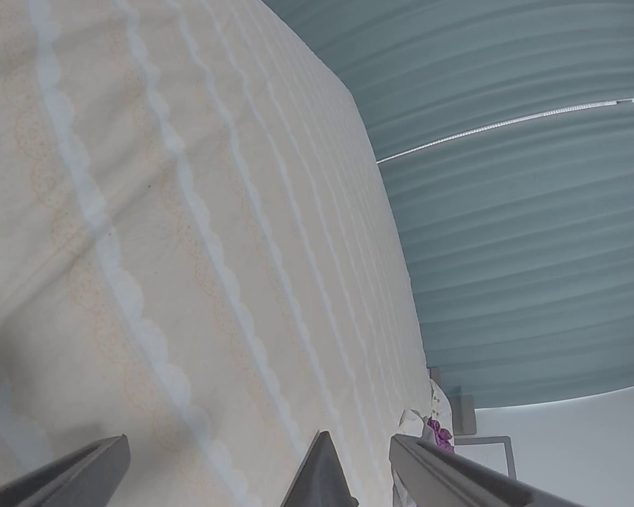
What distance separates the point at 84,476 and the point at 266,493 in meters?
0.17

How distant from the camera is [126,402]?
10.1 centimetres

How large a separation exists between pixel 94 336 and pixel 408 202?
164.0 centimetres

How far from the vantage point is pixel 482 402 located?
66.94 inches

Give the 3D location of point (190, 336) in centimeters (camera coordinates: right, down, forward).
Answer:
(-7.4, 4.7, 15.0)

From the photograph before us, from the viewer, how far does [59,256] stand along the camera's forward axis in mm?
92

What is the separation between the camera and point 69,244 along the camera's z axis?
9.8cm

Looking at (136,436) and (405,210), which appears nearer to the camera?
(136,436)

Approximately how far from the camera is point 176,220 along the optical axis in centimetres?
16.5

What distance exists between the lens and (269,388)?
203mm

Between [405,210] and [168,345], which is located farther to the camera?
[405,210]

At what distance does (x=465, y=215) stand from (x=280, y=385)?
1.57 m

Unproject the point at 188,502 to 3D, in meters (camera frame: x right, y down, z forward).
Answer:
(-0.066, 0.136, 0.108)

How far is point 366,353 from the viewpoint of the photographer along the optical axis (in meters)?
0.45

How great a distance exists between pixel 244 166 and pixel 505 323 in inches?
71.62

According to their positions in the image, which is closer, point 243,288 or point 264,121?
point 243,288

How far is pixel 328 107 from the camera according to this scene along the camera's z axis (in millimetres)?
698

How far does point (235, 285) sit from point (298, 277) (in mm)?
104

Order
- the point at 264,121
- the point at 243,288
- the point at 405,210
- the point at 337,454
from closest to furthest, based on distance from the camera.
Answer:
1. the point at 243,288
2. the point at 337,454
3. the point at 264,121
4. the point at 405,210

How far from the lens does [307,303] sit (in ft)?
0.98

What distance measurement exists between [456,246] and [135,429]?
169.8cm

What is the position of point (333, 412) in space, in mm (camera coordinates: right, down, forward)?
(25, 180, 297)

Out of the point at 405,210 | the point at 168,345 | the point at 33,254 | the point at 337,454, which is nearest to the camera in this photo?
the point at 33,254
